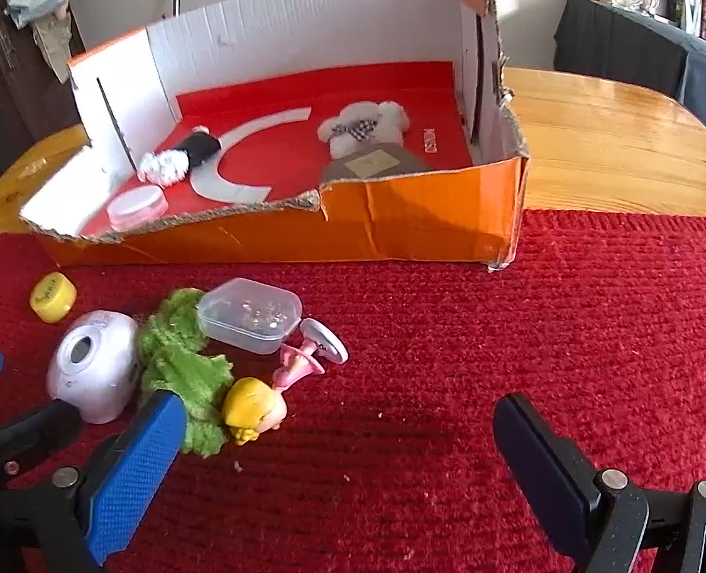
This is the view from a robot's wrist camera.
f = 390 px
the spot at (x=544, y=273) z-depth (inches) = 6
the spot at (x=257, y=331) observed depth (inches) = 5
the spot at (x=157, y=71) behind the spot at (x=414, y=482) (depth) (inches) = 7
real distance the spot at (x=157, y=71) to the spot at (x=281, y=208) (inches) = 11
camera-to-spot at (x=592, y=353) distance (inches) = 5
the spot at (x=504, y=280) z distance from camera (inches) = 6
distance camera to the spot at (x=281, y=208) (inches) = 5
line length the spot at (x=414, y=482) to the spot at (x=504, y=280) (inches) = 4
